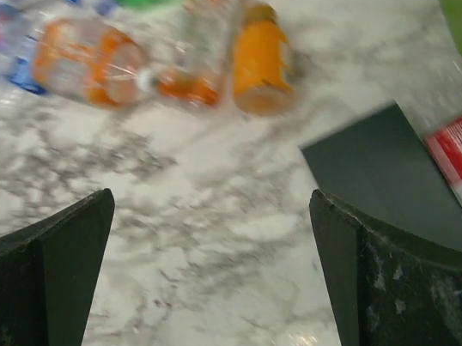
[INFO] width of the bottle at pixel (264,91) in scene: 6.0 centimetres.
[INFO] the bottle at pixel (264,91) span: 13.1 centimetres.
